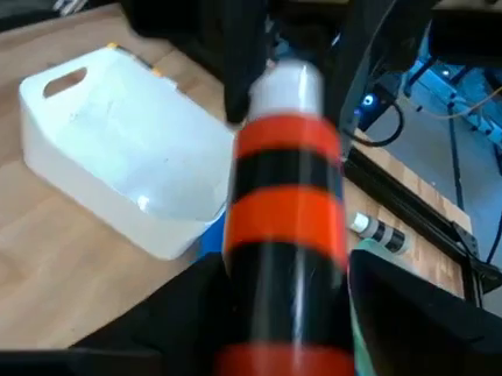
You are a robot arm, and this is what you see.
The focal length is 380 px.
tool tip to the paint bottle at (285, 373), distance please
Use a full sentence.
Right now, the paint bottle at (285, 373) is 36 mm from the gripper tips.
